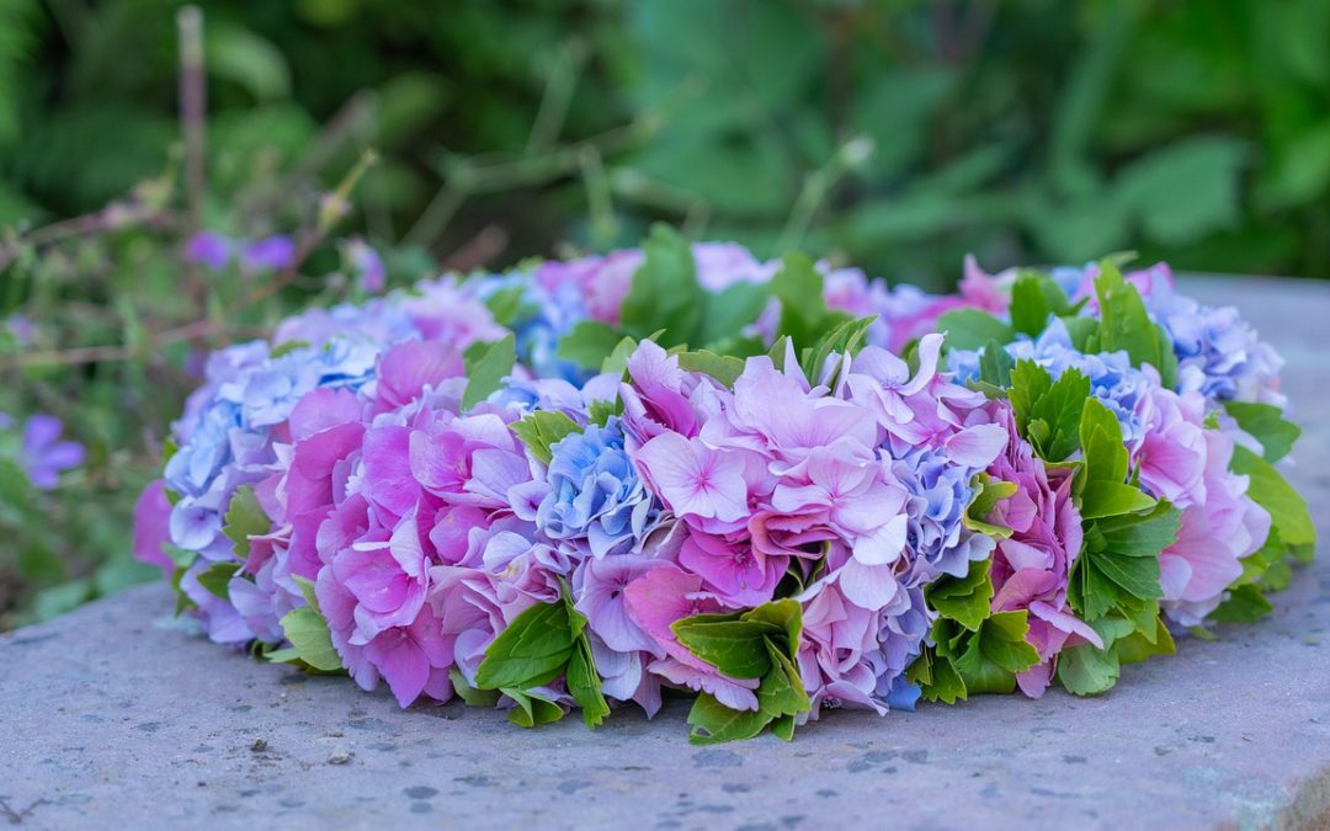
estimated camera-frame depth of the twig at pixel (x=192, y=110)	108.2 cm
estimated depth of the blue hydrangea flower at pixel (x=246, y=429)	71.8 cm
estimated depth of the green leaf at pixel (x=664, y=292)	80.4 cm
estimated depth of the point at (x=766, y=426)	63.4 cm
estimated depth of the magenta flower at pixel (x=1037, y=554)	64.7 cm
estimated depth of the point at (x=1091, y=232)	141.7 cm
